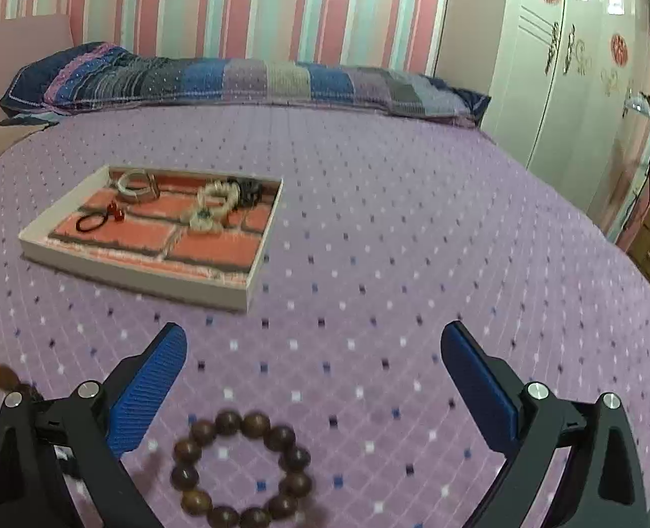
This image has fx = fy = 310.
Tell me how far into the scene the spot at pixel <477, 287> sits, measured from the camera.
Approximately 37.4 centimeters.

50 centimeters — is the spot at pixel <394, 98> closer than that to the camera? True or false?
false

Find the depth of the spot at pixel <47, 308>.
23.1 centimeters.

